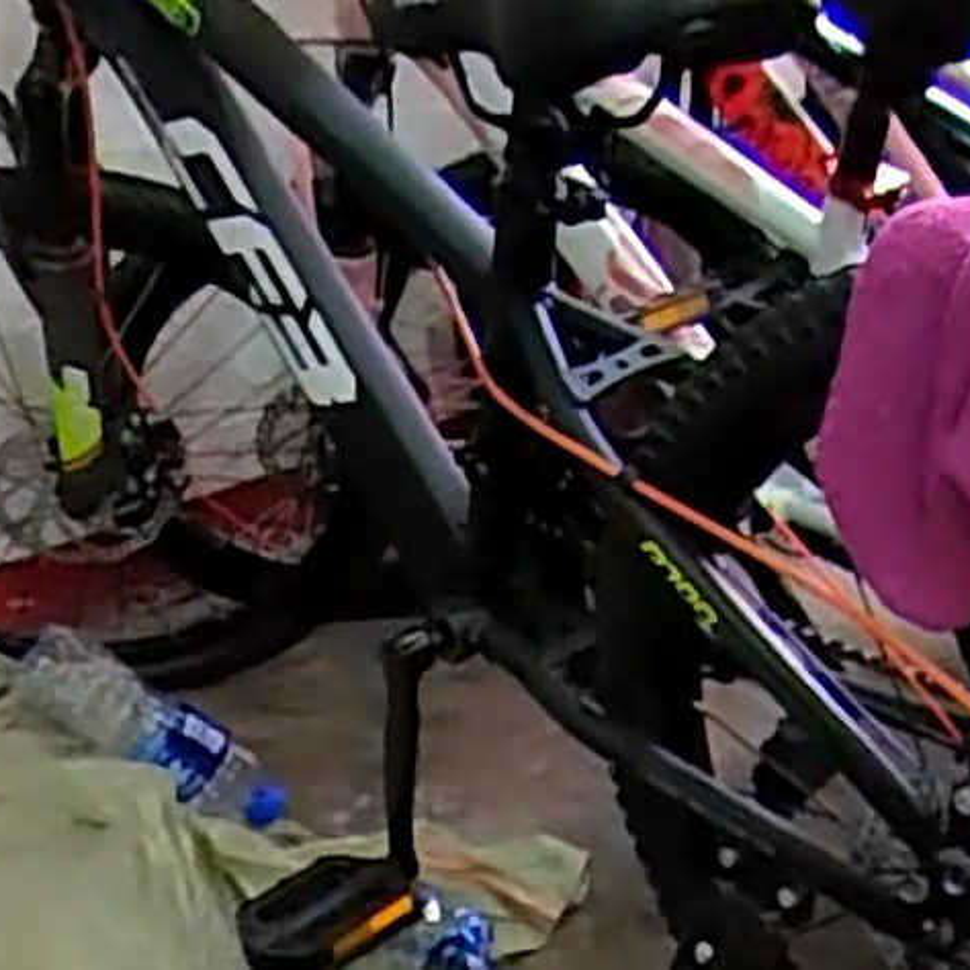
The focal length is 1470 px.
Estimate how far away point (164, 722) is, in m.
1.102
